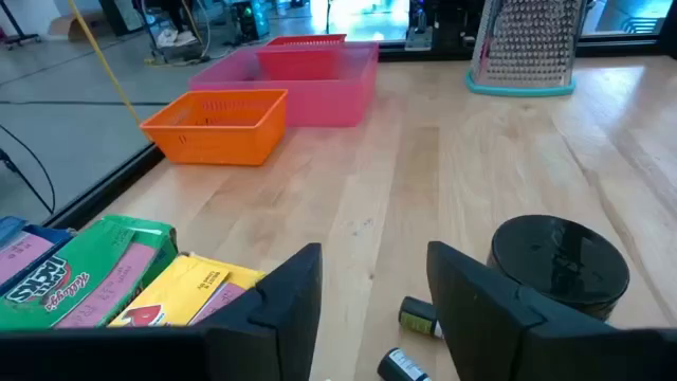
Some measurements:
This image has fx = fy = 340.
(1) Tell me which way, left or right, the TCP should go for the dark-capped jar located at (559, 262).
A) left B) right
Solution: B) right
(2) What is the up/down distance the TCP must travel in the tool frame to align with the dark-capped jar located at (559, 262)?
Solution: 0.7 inches down
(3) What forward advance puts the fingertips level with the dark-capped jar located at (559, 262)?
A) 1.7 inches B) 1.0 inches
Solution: B) 1.0 inches
